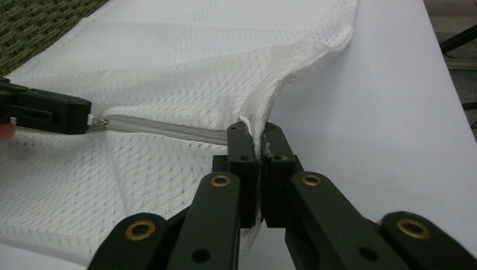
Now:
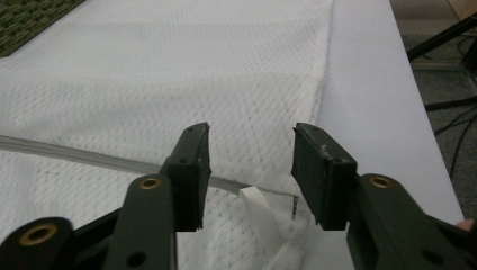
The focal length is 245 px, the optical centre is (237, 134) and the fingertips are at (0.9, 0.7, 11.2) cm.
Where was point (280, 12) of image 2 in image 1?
[301, 14]
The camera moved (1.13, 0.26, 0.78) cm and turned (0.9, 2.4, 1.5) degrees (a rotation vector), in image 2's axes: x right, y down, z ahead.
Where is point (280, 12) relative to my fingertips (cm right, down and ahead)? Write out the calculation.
Match in image 1: (301, 14)
Lens distortion: small
Without the rotation = (301, 14) rotated by (-0.9, -2.4, -1.5) degrees = (287, 18)
Shift in x = 287 - 280 = 7 px, too small to triangulate
Depth ~ 29.2 cm
Right of the camera = (x - centre x) * depth / focal length = (280 - 237) * 29.2 / 245 = 5.1 cm
Down from the camera = (y - centre y) * depth / focal length = (12 - 134) * 29.2 / 245 = -14.5 cm
From the fingertips = (right, down, depth) - fingertips = (5.1, -14.5, 29.2) - (0.9, 0.7, 11.2) = (4.2, -15.2, 18.0) cm
Would closing now pinch that exact spot? no
